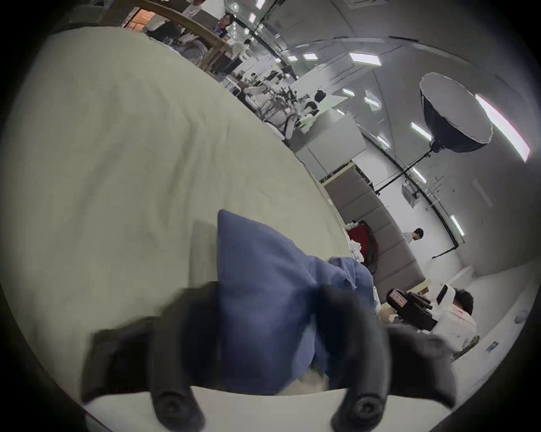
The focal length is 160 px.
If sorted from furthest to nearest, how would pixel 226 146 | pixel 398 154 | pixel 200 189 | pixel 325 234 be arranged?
pixel 398 154 → pixel 325 234 → pixel 226 146 → pixel 200 189

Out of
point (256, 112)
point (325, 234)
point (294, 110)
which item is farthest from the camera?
point (256, 112)

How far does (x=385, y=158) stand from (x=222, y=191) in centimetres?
841.2

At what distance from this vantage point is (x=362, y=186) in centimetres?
117.7

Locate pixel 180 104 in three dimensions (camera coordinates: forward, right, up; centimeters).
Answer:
(22.1, -16.9, 21.1)

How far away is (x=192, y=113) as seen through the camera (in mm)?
238

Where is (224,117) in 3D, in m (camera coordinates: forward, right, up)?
(0.364, -0.124, 0.265)

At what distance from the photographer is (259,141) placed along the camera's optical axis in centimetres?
50.5

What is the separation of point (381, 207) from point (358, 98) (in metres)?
8.321

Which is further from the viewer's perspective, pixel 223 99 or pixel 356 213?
pixel 356 213

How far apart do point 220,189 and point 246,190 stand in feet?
0.188

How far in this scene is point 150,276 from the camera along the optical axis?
77 millimetres

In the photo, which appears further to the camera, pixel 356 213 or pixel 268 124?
pixel 268 124

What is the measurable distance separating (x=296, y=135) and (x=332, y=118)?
3.039 ft

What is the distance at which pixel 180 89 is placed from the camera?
0.840ft

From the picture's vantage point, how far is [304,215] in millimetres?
409

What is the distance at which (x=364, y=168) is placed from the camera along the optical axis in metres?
6.598

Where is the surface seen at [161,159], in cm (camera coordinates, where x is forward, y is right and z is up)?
(13.3, -11.1, 5.8)

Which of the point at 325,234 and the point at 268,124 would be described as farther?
the point at 268,124

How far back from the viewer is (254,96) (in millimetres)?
3248

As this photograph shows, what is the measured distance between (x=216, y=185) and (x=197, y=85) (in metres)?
0.450

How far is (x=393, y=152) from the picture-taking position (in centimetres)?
575.7

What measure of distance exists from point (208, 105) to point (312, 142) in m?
3.126
